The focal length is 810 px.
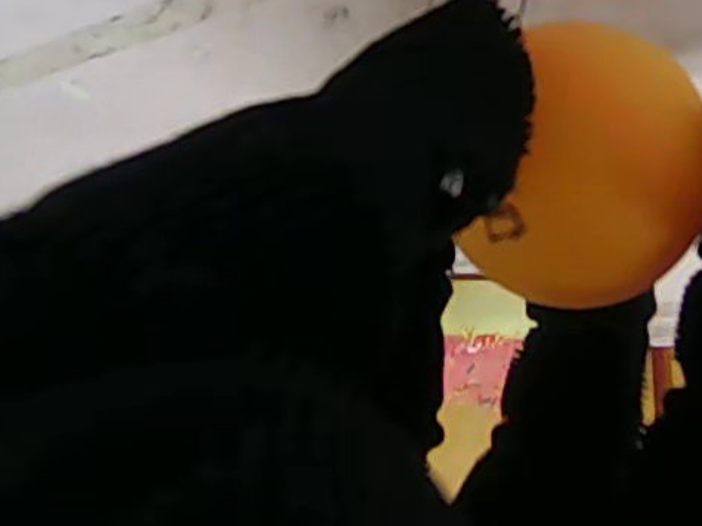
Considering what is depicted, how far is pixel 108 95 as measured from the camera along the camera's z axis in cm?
19.5

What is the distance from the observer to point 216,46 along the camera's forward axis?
0.558 ft

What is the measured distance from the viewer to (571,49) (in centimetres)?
10.4

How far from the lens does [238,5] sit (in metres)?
0.15

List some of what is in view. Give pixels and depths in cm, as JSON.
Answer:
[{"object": "orange ping pong ball", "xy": [600, 167], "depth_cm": 10.2}]

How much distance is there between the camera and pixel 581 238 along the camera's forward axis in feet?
0.35
